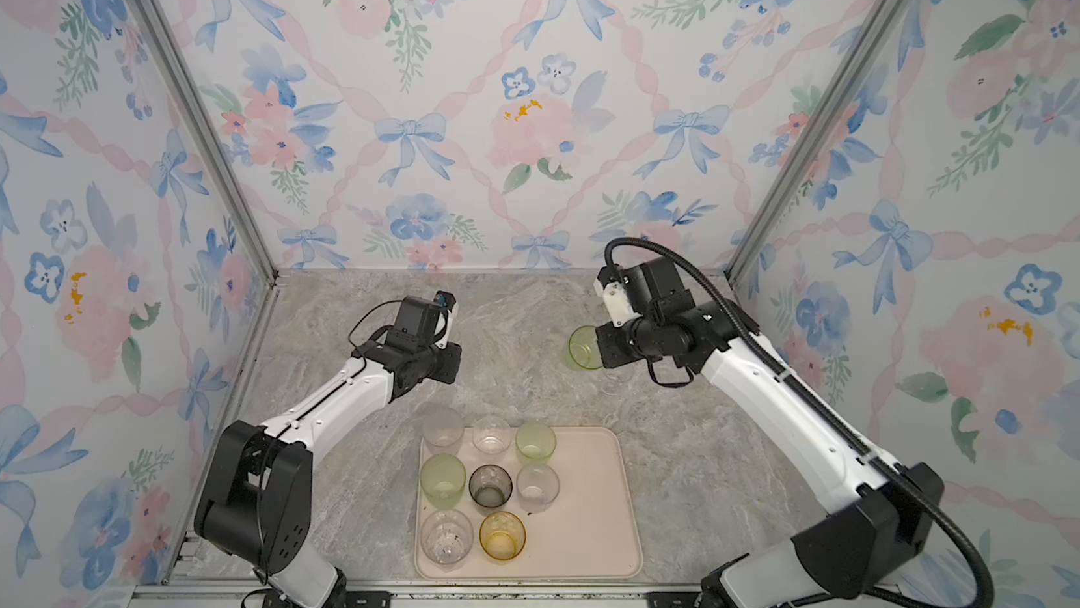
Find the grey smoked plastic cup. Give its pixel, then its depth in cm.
(490, 485), 87.8 cm
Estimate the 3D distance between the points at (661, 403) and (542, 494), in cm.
33.1
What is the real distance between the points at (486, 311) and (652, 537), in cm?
58.9
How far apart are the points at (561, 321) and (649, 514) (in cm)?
46.2
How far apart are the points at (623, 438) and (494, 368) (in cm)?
30.2
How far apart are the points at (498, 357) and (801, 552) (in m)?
0.679
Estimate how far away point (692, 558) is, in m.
0.822
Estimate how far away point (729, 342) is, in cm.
52.5
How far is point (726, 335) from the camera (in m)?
0.541
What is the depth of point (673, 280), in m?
0.605
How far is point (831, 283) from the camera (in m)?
0.954
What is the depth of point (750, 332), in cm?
53.1
